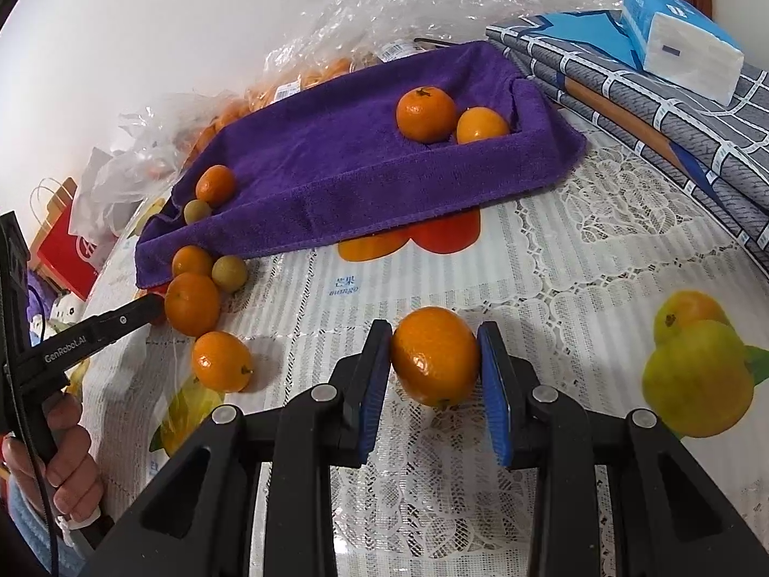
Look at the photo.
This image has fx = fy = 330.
Jaw opening for the orange? -> 1.1 in.
